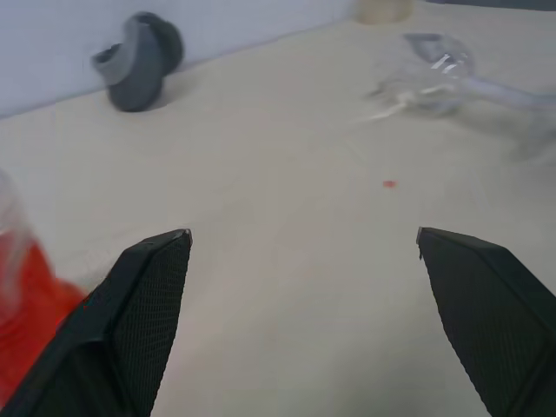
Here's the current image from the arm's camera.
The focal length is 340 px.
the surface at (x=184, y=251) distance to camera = 10 cm
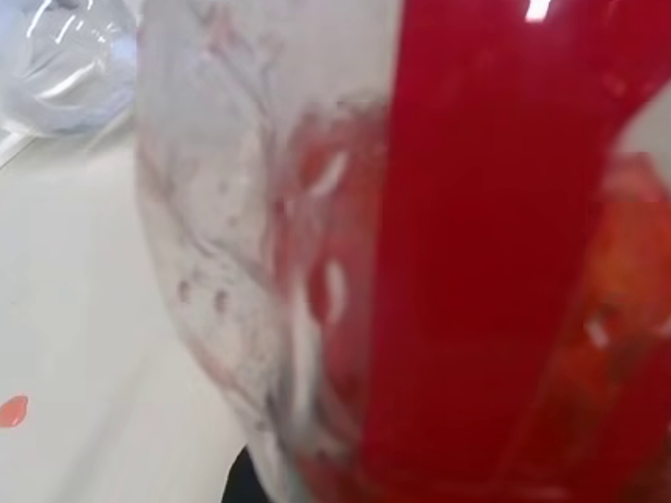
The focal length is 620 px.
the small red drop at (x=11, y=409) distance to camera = 18 cm
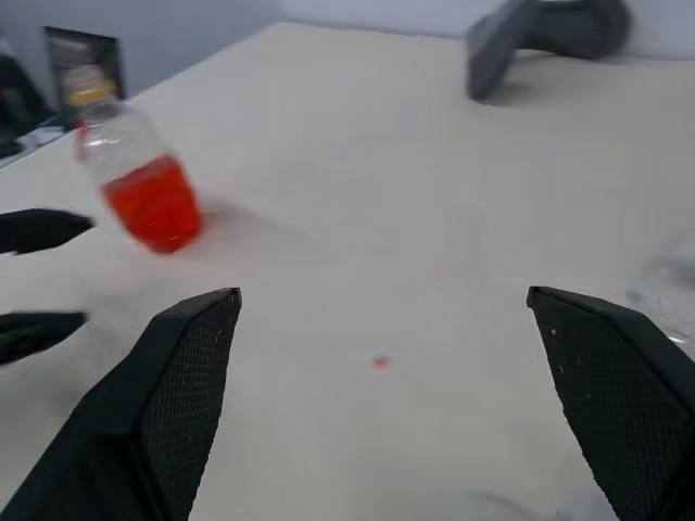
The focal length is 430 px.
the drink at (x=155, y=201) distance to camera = 35 cm
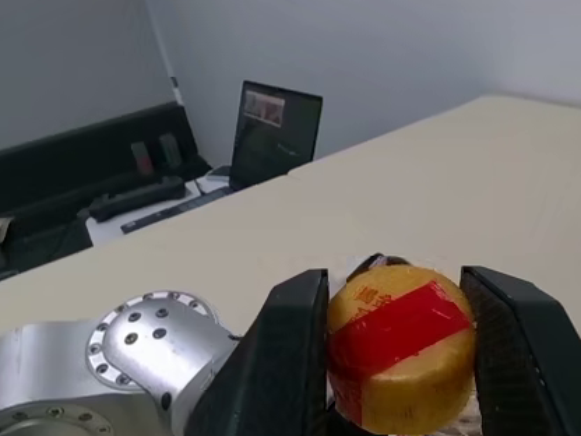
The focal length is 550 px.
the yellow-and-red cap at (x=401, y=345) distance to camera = 9 cm
